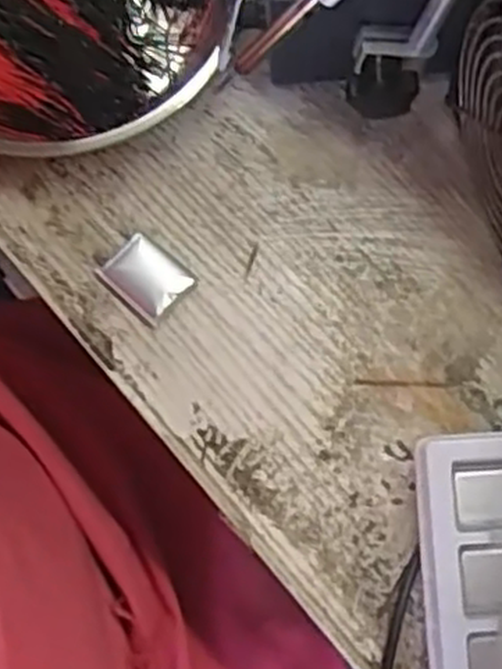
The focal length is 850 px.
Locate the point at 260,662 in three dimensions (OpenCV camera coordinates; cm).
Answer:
(0.6, 19.1, 49.3)

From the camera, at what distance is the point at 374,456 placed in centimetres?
38.1

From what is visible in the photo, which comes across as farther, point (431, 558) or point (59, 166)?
point (59, 166)

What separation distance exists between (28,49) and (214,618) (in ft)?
1.084

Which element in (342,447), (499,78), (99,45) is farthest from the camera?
(99,45)

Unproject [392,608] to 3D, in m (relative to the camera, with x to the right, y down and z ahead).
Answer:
(0.062, 0.119, 0.365)

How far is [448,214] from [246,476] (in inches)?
6.25

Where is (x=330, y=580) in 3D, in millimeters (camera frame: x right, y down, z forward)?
(35, 108, 369)

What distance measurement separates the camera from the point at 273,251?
406 mm

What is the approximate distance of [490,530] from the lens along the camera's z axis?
1.156ft

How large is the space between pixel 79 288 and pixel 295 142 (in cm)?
12.8

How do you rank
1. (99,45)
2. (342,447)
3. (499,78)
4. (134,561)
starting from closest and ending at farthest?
(499,78) → (342,447) → (99,45) → (134,561)

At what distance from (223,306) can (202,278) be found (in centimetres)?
1.7

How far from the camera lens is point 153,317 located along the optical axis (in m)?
0.399

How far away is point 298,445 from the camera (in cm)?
38.3

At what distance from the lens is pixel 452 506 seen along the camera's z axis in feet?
1.151

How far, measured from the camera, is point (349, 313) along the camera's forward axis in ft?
1.308

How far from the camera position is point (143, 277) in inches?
15.64

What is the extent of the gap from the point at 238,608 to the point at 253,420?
0.549ft

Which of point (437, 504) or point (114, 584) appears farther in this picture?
point (114, 584)

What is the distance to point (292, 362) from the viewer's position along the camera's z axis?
39.3cm

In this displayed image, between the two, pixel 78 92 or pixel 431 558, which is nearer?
pixel 431 558

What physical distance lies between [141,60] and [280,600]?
0.314 m
